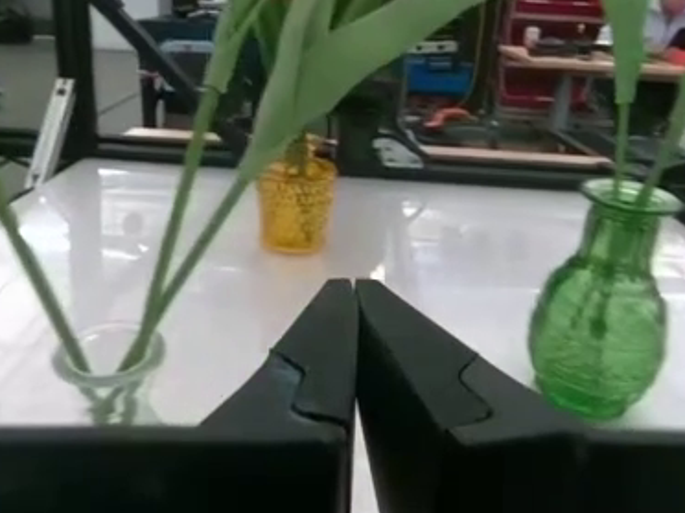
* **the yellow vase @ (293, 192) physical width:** 6.5 cm.
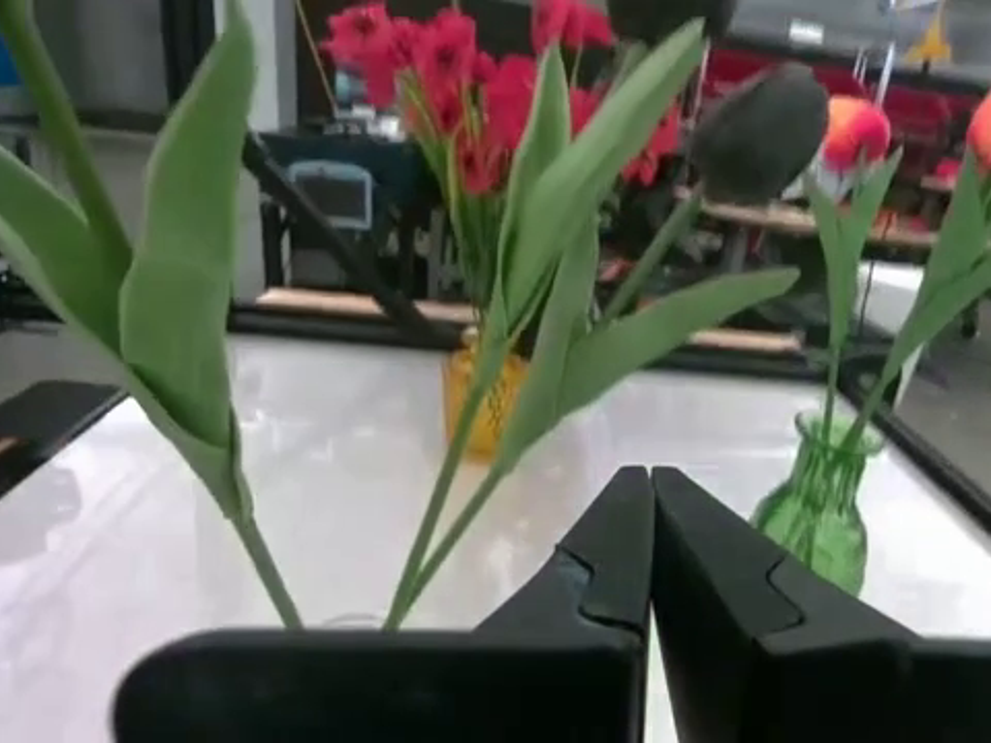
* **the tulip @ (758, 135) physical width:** 4.6 cm.
